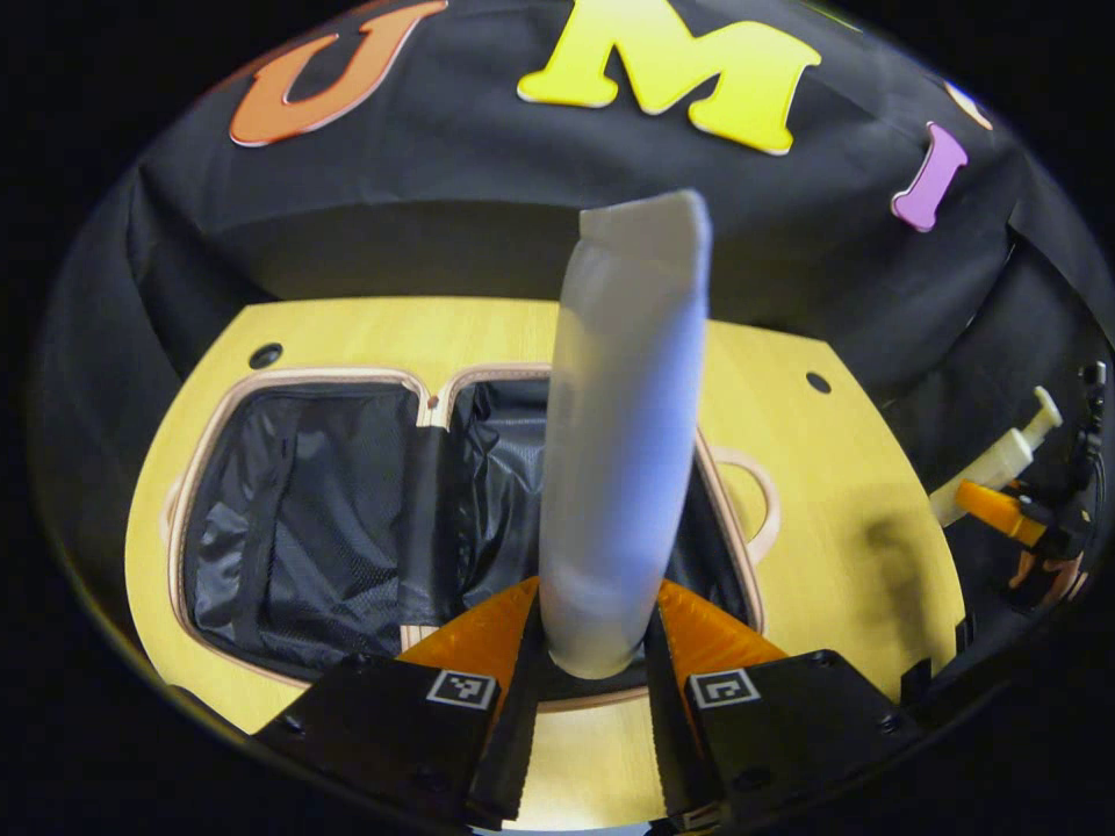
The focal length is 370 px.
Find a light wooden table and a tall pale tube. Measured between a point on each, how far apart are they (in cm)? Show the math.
Light wooden table: pixel (858, 463), depth ≈ 42.8 cm
Tall pale tube: pixel (621, 430), depth ≈ 7.3 cm
Difference across the image ≈ 36.8 cm
Depth difference = 42.8 - 7.3 = 35.5 cm
Total distance = √(difference across the image² + depth difference²) = √(36.8² + 35.5²) = 51.1 cm
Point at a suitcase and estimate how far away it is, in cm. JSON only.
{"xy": [325, 510], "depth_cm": 19.8}
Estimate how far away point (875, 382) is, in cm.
69.1
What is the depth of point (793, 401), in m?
0.48
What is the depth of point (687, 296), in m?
0.06
